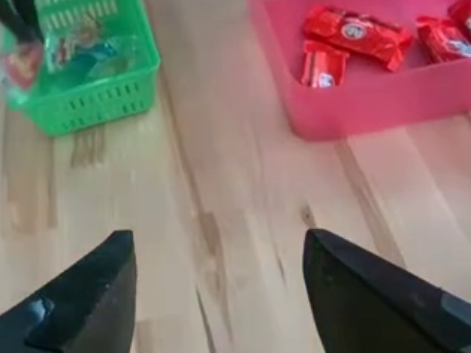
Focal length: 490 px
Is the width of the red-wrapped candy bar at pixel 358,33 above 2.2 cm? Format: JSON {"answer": true}
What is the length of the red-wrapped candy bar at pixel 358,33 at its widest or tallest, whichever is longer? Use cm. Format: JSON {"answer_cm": 8.4}
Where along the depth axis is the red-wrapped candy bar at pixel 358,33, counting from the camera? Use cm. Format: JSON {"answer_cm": 39.0}
